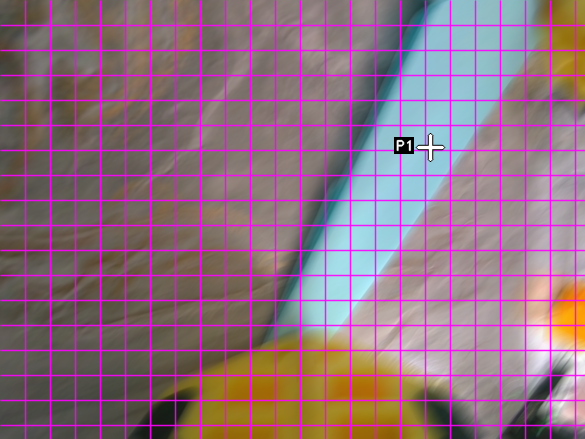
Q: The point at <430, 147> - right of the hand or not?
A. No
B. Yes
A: B. Yes
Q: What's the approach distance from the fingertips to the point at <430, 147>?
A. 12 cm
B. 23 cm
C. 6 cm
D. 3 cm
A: D. 3 cm
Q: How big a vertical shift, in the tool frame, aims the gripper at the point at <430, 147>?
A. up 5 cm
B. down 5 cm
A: A. up 5 cm
